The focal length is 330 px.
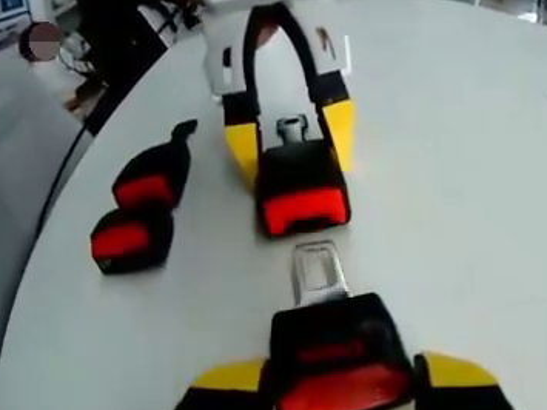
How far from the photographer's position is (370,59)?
1.409 feet

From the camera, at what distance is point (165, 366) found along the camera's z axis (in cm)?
14.1

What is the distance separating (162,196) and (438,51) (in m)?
0.460

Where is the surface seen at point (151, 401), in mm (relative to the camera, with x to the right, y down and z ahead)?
(-62, 91, 127)

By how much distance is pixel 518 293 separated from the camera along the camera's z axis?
0.122 m

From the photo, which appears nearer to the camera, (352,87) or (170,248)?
(170,248)

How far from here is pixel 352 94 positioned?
0.331 meters

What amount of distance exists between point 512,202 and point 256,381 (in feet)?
0.610

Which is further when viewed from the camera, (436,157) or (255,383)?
(436,157)

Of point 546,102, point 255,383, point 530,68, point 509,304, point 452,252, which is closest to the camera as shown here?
point 255,383

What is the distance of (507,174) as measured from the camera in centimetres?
18.8

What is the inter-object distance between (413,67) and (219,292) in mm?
381

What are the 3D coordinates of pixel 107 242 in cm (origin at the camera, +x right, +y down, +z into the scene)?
(-10.3, 2.2, 18.0)

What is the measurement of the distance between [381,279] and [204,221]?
0.123 metres

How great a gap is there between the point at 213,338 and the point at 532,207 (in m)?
0.206

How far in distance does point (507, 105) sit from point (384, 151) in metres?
0.175

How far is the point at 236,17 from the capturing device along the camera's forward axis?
0.609 feet

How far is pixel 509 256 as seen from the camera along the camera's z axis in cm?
14.0

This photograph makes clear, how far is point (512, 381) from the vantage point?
9.3 cm

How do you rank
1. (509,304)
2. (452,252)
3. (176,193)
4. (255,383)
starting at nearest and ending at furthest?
1. (255,383)
2. (509,304)
3. (452,252)
4. (176,193)

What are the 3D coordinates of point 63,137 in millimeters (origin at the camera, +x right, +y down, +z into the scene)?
(-294, -92, 375)

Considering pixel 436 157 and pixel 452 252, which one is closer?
pixel 452 252

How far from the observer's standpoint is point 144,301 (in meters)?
0.175
